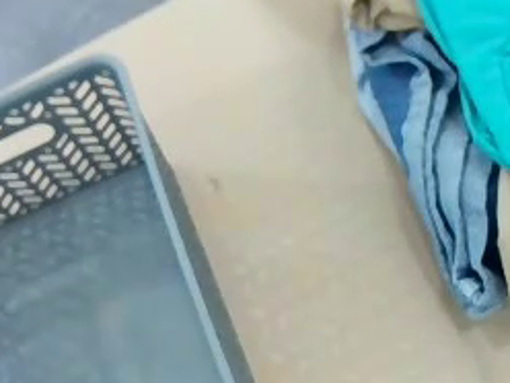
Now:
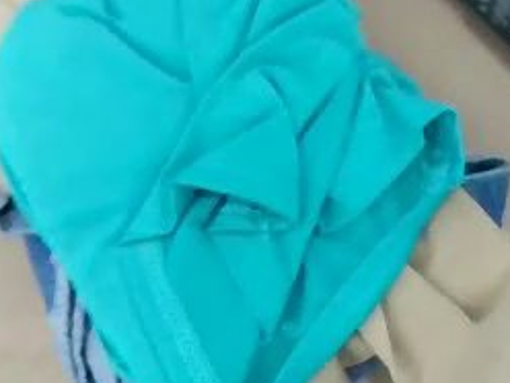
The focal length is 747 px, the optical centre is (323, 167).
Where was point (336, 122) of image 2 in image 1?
out of view
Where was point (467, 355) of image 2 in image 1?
out of view
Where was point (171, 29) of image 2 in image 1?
out of view
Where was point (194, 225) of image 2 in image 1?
out of view
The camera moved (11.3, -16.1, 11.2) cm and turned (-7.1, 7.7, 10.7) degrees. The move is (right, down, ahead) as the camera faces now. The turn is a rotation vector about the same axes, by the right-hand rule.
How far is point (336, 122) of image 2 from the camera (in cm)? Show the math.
Match in image 1: out of view, so can't triangulate
Depth by eye ≈ 30.9 cm
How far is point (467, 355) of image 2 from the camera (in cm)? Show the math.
Match in image 1: out of view, so can't triangulate
Depth by eye ≈ 29.8 cm
